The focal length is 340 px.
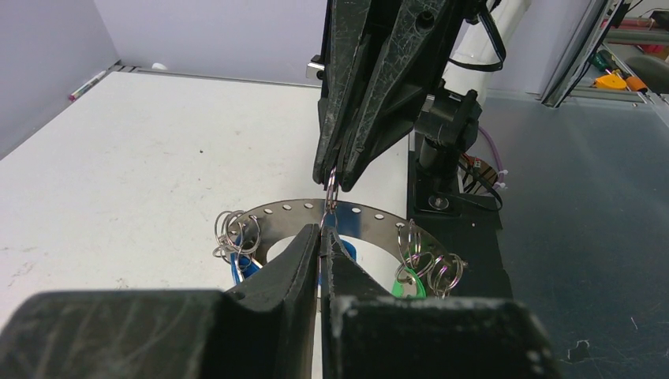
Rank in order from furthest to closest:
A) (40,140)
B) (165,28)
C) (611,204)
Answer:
1. (165,28)
2. (40,140)
3. (611,204)

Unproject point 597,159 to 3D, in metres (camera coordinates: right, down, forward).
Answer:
(0.472, -0.062, 0.601)

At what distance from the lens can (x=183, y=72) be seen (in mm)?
864

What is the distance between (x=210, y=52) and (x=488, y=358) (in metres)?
0.915

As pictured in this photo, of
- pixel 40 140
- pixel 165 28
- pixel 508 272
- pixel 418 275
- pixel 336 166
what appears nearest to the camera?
pixel 336 166

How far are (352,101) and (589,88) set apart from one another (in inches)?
33.85

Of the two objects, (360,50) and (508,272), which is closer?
(360,50)

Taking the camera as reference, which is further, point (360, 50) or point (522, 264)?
point (522, 264)

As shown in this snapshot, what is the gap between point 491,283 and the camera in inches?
16.97

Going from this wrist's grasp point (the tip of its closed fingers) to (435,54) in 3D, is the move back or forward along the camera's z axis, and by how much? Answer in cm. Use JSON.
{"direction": "forward", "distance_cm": 1.9}

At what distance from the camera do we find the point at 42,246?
467 millimetres

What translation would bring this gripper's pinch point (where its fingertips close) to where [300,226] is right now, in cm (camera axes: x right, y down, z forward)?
(-1.2, 0.0, 2.6)

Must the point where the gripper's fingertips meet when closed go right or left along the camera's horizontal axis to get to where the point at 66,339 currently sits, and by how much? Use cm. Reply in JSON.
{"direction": "left", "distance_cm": 1.9}

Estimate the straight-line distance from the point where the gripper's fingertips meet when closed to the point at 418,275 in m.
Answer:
0.063

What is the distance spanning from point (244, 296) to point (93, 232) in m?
0.524

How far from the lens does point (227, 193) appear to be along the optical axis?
1.768ft

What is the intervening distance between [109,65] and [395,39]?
94.3 cm

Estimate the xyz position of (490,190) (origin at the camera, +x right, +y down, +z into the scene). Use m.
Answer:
(0.249, -0.005, 0.538)

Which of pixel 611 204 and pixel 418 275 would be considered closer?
pixel 418 275

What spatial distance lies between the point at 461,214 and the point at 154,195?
1.560 feet

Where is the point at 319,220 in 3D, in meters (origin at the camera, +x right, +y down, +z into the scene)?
(-0.006, 0.013, 0.169)

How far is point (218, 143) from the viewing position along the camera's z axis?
0.623 metres

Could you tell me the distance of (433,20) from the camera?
14.8 cm

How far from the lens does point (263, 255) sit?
0.607 feet

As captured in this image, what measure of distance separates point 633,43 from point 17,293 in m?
1.485

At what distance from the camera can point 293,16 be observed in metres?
0.725

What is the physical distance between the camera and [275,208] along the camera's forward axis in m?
0.174
